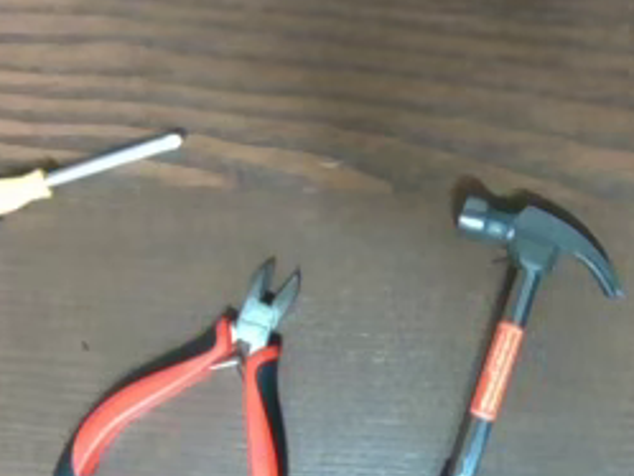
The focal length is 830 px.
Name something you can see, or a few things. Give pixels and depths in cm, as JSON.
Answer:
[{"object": "hammer", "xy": [482, 416], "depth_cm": 29.4}, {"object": "red-handled pliers", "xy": [263, 456], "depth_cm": 30.4}]

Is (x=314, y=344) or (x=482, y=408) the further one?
(x=314, y=344)

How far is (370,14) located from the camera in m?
0.328

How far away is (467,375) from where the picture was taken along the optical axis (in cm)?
30.6

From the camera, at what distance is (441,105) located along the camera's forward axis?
320 millimetres

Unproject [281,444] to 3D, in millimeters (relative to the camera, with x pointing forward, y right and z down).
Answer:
(310, -12, 76)

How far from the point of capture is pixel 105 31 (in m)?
0.342

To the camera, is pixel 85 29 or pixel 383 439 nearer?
pixel 383 439

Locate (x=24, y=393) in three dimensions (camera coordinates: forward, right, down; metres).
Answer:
(0.328, -0.105, 0.058)

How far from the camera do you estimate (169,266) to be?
32.6cm

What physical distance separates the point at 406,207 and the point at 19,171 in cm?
14.7

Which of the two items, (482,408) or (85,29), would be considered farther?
(85,29)

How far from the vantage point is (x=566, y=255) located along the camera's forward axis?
30.5 centimetres

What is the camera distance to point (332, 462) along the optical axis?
0.309m

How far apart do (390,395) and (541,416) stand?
0.057 metres

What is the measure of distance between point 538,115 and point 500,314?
79mm

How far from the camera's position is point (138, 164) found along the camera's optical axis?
1.093 ft

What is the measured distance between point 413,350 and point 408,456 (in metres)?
0.040
